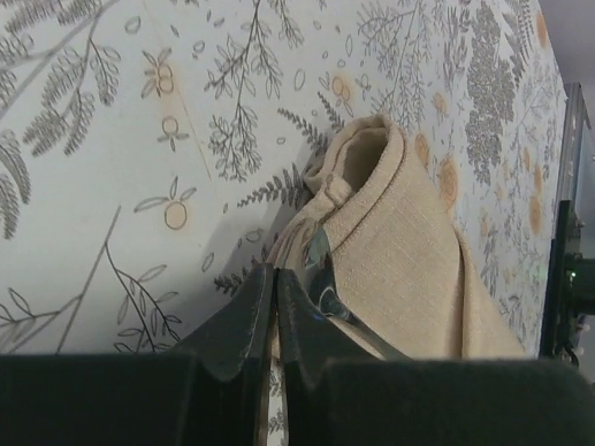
Does the point at <22, 124> sit beyond the 30 cm mark from the camera?
nope
The point at <32, 350> is it farther from camera than the point at <185, 5>?
nope
At what distance from the camera does the point at <227, 298> appear? Give it in centimetres. Leave out the unit.
15.1
Of the point at <576, 105> and the point at <550, 141>, which is a longer way from the camera?
point at <576, 105>
Need depth of the point at <590, 91> from the camera. Give it in centimetres. Leave out the unit.
63.1
